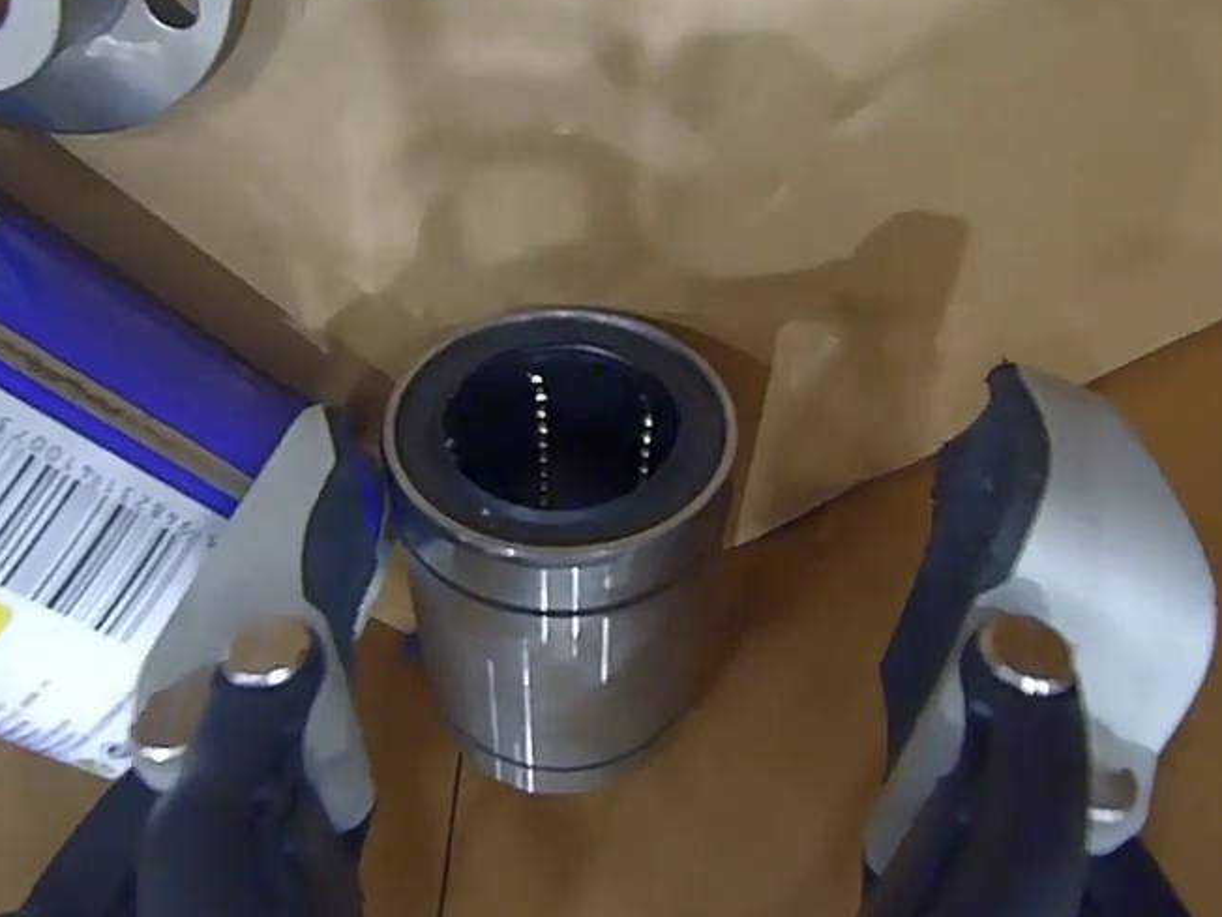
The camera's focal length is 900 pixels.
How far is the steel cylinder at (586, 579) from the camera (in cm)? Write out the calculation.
Actual span: about 7.5 cm
Edge pixels: (536, 309), (621, 766)
Span in pixels = sqrt((621 - 536)^2 + (766 - 309)^2) = 465 px
Depth = focal length * actual span / span in pixels = 900 * 7.5 / 465 = 14.5 cm
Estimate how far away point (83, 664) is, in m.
0.114
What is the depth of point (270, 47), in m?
0.116
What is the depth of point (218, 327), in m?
0.146
